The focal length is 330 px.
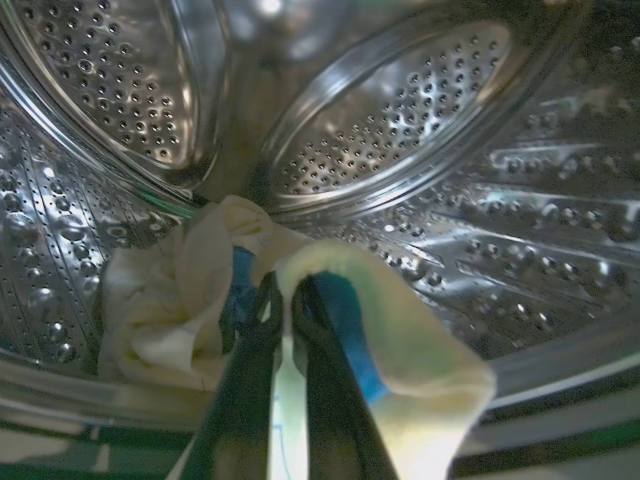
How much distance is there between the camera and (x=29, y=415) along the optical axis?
0.12 meters

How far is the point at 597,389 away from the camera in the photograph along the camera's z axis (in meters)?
0.14

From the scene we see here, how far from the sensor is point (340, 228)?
1.129 ft

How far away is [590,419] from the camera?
13.3 cm

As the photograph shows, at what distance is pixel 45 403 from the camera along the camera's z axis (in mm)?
129

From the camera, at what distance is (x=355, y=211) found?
0.35 metres

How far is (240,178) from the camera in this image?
346 mm

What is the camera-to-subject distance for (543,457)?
0.14 m

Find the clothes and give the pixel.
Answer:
(157,321)
